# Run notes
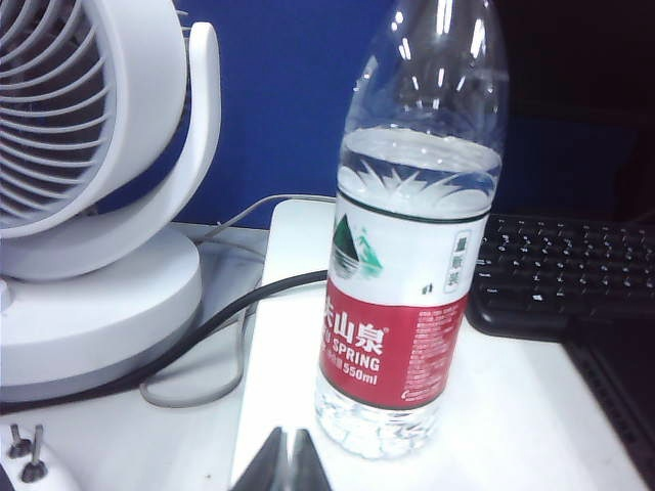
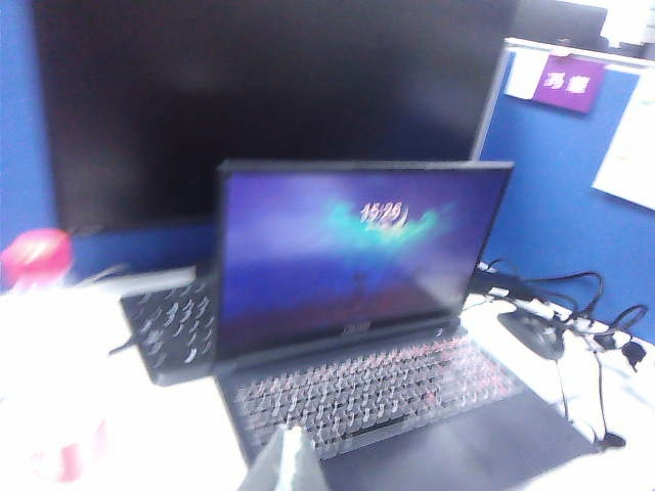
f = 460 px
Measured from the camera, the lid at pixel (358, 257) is fifty-two centimetres away.
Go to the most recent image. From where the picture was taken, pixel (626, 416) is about fifty-eight centimetres away.
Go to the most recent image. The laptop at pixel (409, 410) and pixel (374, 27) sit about forty-five centimetres from each other.
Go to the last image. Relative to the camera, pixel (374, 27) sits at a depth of fifty-seven centimetres.
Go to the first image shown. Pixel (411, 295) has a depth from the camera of eighteen centimetres.
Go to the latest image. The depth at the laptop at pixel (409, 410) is fifty centimetres.
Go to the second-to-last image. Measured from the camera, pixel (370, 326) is nineteen centimetres away.
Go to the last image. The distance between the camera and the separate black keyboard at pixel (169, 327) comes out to fifty-five centimetres.
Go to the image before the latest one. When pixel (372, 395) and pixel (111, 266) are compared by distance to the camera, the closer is pixel (372, 395).
